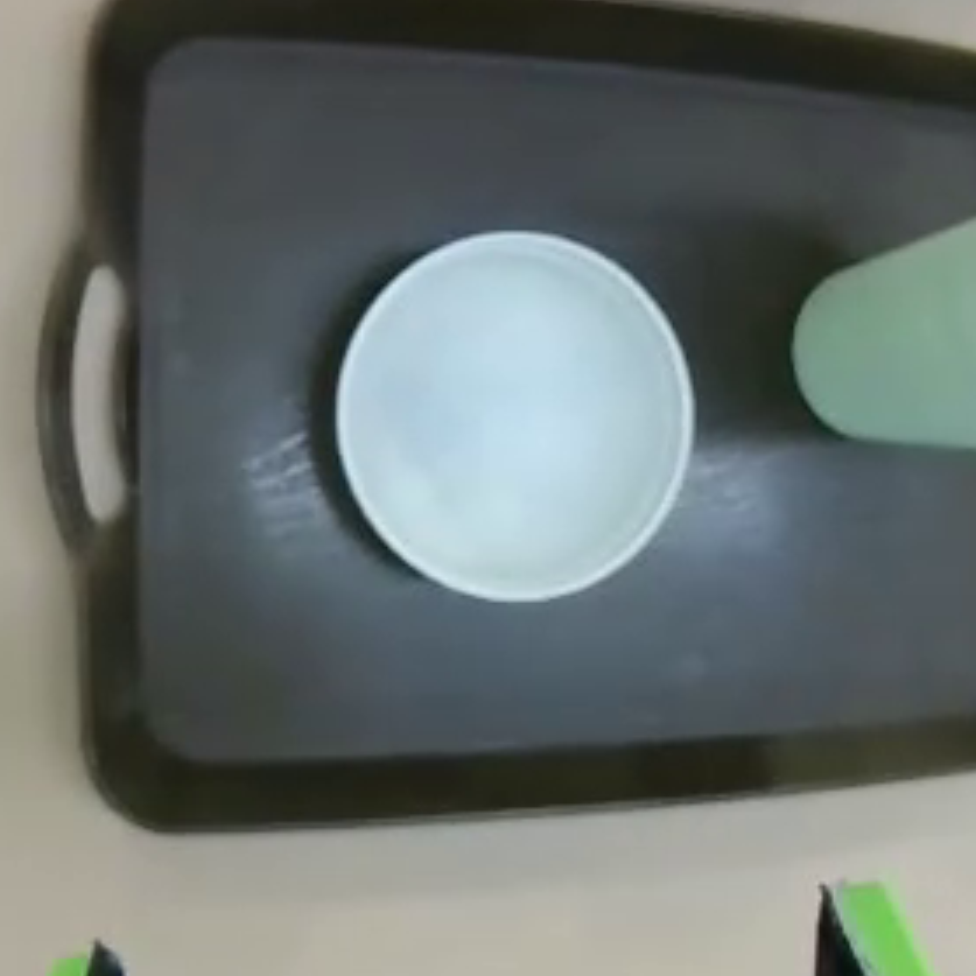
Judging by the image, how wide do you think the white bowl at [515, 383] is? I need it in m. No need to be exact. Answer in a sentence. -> For the white bowl at [515, 383], the width is 0.12 m.
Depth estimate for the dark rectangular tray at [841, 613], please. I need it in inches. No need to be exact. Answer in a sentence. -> The z-distance from the camera to the dark rectangular tray at [841, 613] is 20 in.
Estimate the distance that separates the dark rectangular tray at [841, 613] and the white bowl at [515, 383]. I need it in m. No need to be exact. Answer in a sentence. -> A straight line from the dark rectangular tray at [841, 613] to the white bowl at [515, 383] would be 0.18 m long.
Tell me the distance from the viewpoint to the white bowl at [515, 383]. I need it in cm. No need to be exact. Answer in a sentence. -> From the viewpoint of this photo, the white bowl at [515, 383] is 45 cm away.
